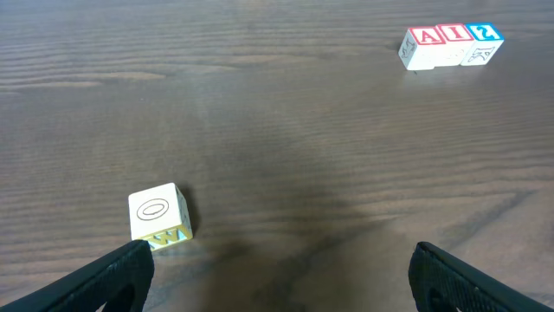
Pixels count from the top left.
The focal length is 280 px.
Q: The pale wooden cube at (159,213) or the surface at (160,23), which one's closer?
A: the pale wooden cube at (159,213)
Q: Guess how far the surface at (433,90) is from the lens.
A: 276 mm
Q: Compare the depth of the surface at (88,121) and the surface at (83,243). Which is farther?
A: the surface at (88,121)
Q: How far back from the lens is the surface at (248,77)?
A: 280 mm
Q: At what distance from the camera does the surface at (370,277) appear?
A: 181 mm
Q: I want to know how far the surface at (473,107) is from the camera.
A: 264 mm
Q: What distance separates the surface at (160,23) from the surface at (83,243)?
A: 257 mm
Q: Can you estimate how far the pale wooden cube at (159,213) is from the surface at (248,77)?
A: 163 mm
